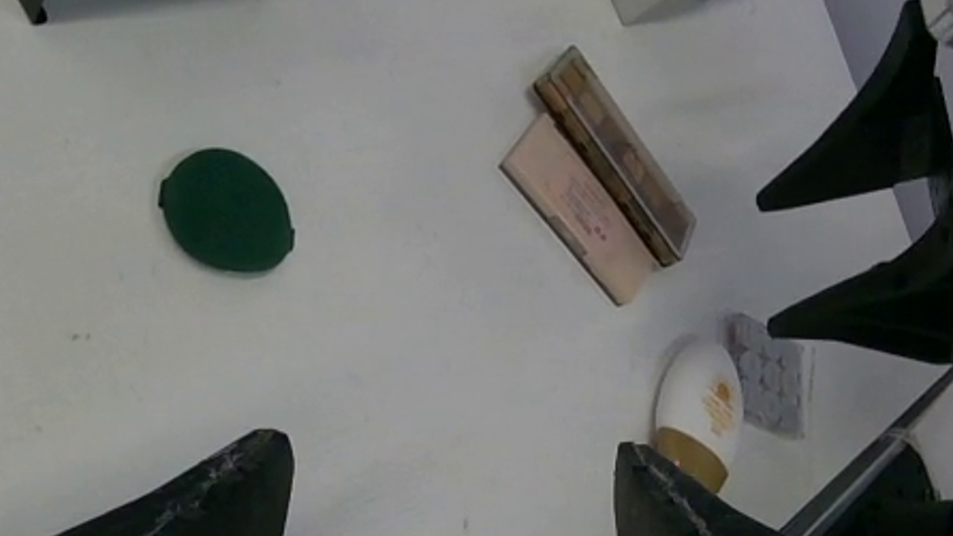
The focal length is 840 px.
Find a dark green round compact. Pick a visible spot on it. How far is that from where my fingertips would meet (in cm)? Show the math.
Where the fingertips would meet: pixel (446, 458), depth ≈ 14.9 cm
Dark green round compact: pixel (227, 212), depth ≈ 33.0 cm
Forward = object depth - fingertip depth = 33.0 - 14.9 = 18.1 cm
Right of the fingertips ≈ -9.3 cm
Down from the fingertips ≈ -7.6 cm
Straight-line distance = sqrt(forward^2 + right^2 + down^2) = sqrt(18.1^2 + (-9.3)^2 + (-7.6)^2) = 21.7 cm
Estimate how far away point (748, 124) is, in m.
0.594
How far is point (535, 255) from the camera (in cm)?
43.7
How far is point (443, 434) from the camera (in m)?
0.378
